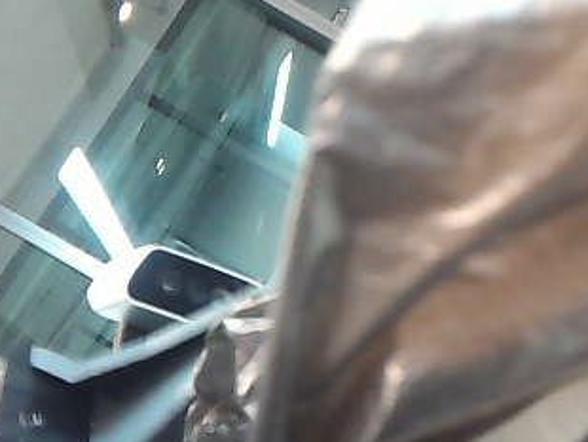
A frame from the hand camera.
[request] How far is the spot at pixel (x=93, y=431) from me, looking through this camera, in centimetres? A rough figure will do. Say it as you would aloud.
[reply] twenty-two centimetres
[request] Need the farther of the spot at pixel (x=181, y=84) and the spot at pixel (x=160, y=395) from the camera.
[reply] the spot at pixel (x=181, y=84)
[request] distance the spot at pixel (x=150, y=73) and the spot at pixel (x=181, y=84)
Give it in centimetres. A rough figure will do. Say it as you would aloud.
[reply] sixteen centimetres
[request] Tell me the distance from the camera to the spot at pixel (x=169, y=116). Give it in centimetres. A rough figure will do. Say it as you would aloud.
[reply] three hundred seventy-six centimetres
